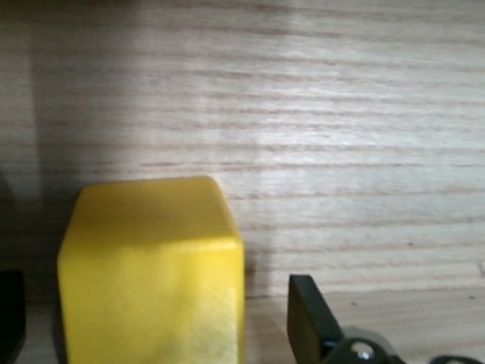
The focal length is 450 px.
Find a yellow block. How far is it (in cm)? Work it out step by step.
Position in the image: (152, 254)
Edge pixels: (61, 295), (243, 283)
Span in the image = √((243 - 61)² + (295 - 283)²) = 182 px
Physical span ≈ 5.0 cm
Distance = focal length × physical span / span in the image = 450 × 5.0 / 182 = 12.4 cm
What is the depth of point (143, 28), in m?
0.154
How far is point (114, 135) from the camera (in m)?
0.161
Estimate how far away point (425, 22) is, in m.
0.165
